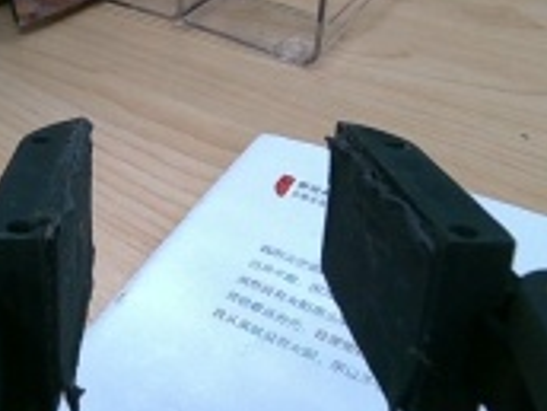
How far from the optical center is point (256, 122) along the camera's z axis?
0.30 metres

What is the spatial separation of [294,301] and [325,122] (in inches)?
5.56

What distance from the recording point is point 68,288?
7.9 cm

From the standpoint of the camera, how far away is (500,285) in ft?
0.26

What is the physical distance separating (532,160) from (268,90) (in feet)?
0.37

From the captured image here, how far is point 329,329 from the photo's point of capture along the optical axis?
0.17 meters

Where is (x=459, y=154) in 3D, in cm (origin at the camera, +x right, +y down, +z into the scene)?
(7.3, -2.1, 29.3)

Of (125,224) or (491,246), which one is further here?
(125,224)

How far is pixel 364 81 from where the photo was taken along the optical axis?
0.33 m

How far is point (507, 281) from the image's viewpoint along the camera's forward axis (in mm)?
79

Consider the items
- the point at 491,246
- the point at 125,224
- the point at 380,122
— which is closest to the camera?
the point at 491,246

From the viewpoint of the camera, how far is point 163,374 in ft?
0.53

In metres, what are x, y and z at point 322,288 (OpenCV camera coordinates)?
(0.012, 0.021, 0.182)

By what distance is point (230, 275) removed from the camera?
0.605 ft

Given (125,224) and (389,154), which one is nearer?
(389,154)

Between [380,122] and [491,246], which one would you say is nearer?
[491,246]

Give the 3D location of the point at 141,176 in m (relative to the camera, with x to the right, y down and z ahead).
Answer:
(-0.053, -0.011, 0.273)

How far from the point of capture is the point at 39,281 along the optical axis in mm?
72

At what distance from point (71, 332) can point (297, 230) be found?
121 mm

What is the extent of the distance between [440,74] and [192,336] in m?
0.22

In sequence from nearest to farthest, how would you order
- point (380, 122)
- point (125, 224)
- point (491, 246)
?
point (491, 246) → point (125, 224) → point (380, 122)

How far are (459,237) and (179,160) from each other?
8.39 inches

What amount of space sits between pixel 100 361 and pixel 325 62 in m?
0.22
